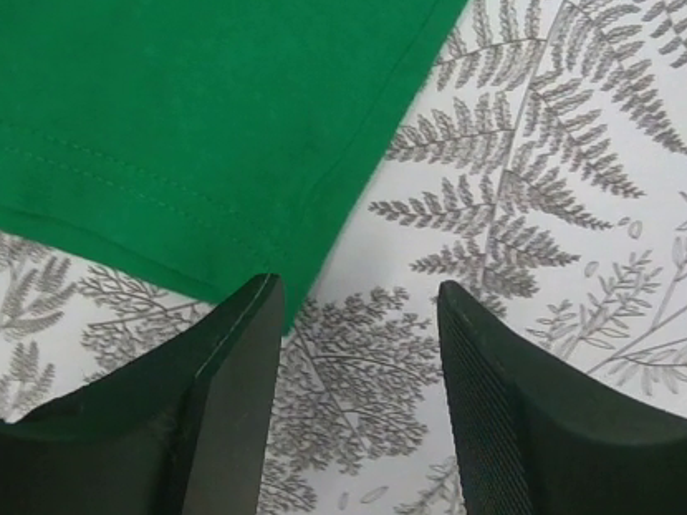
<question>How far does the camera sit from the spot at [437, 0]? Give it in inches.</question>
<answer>Looks like 6.4 inches.</answer>
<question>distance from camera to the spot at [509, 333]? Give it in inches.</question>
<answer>The depth is 4.2 inches.</answer>
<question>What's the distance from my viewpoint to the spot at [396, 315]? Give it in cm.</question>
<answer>Looks like 18.8 centimeters.</answer>
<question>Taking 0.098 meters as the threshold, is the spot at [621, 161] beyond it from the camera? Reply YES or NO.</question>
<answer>YES</answer>
